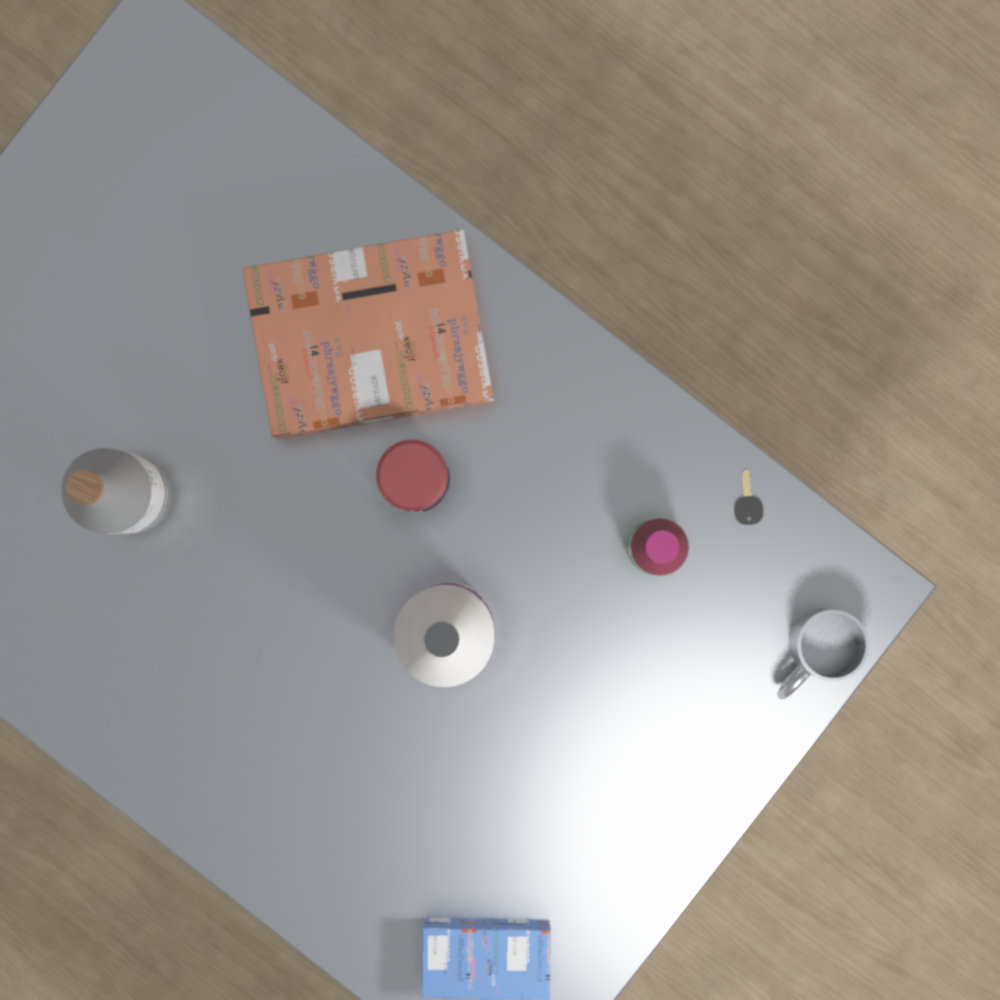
### How far into the scene is point (438,204), counting from the camera, in feet?
8.4

### distance point (873,748) and the can at pixel (412,476)
(Unit: feet)
3.4

### How far into the scene is the bottle at pixel (658,546), counting from the camera, in feet?
8.0

### please estimate depth for the box at pixel (486,958)
(Unit: feet)
8.2

### How much distance separates the camera from the can at pixel (412,476), in feet?
8.0

### Tell me if point (423,379) is beyond 4 feet from the camera.
Yep.

### Does point (873,748) appear closer to the camera than point (314,320) in this picture?
Nope.

